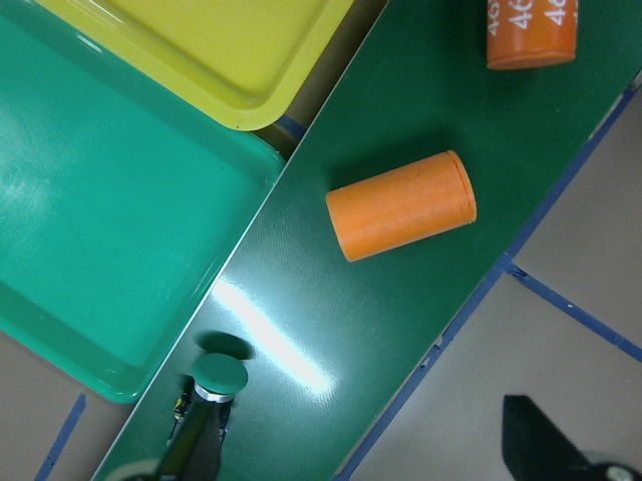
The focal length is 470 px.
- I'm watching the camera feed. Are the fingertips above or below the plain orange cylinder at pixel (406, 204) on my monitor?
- In the shot, the fingertips are below the plain orange cylinder at pixel (406, 204).
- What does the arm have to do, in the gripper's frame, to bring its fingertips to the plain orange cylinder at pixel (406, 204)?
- Shift 3.5 cm to the right, 6.6 cm up and 10.8 cm forward.
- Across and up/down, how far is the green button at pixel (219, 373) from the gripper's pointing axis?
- To center the green button at pixel (219, 373) on the tool axis, the gripper moves 8.4 cm to the left and 5.1 cm down.
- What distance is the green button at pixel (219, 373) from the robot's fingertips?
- I'd put it at 18.4 cm.
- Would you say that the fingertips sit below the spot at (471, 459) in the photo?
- Nope.
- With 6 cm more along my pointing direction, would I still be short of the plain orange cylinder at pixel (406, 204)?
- yep
